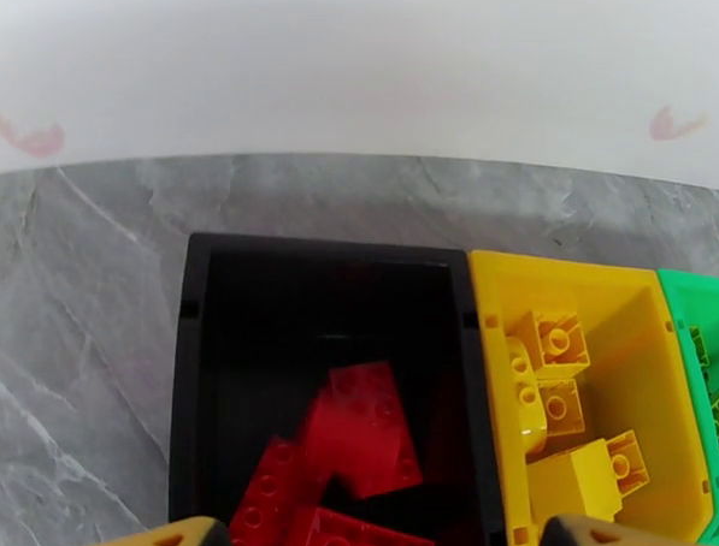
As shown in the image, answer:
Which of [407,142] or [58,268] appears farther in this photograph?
[407,142]

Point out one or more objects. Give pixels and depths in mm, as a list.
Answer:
- black bin (193, 398): 166 mm
- yellow bin (632, 314): 252 mm

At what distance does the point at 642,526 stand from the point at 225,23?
35.2cm

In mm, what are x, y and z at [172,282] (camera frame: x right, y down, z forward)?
(-104, 4, 269)

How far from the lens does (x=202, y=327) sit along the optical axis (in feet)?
0.60

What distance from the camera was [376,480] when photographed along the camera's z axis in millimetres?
217

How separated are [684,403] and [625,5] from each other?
0.24m

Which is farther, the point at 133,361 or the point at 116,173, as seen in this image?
the point at 116,173

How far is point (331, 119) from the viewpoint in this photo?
31.3cm

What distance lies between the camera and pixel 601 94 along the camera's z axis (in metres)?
0.32

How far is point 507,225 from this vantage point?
1.119 ft

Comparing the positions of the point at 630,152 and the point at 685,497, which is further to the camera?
the point at 630,152

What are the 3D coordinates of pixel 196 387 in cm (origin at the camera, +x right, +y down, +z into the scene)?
(-5.8, 4.0, 16.8)

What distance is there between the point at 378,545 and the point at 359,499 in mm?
41

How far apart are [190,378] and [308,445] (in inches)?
2.92

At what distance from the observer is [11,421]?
20.8cm

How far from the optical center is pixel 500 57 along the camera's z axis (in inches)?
11.21

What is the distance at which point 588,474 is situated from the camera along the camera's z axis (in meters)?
0.20
